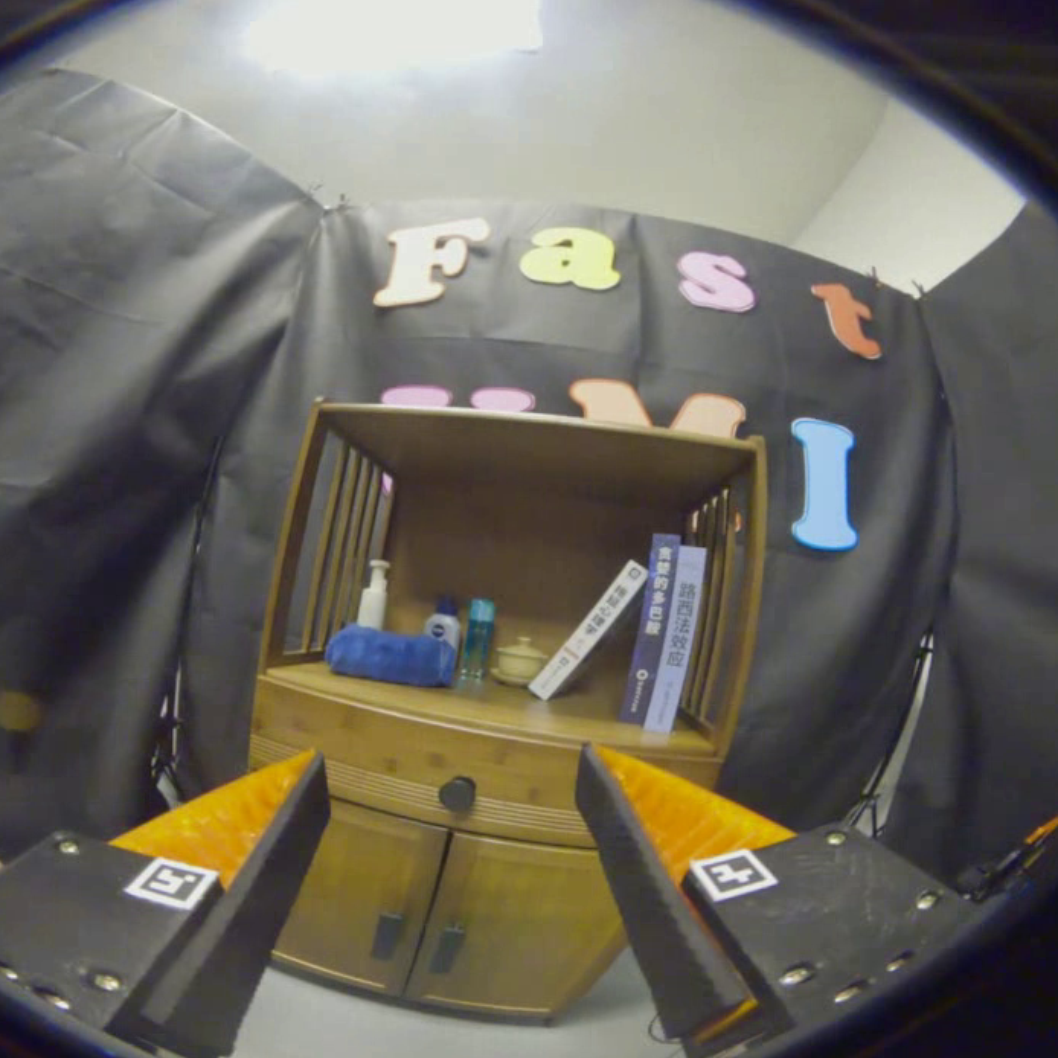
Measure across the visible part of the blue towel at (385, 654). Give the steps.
Physical span ~ 17.0 cm
Opposite edges: (326, 647), (453, 664)
Span in the image = sqrt((453 - 326)**2 + (664 - 647)**2) = 128 px
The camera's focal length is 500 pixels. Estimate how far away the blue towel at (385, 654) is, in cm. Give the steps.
Depth = focal length * physical span / span in the image = 500 * 17.0 / 128 = 66.4 cm
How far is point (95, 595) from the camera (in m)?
0.68
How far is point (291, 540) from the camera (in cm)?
59.1
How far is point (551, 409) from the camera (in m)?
0.94
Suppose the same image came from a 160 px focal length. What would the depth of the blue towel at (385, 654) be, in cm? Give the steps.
Depth = focal length * physical span / span in the image = 160 * 17.0 / 128 = 21.2 cm
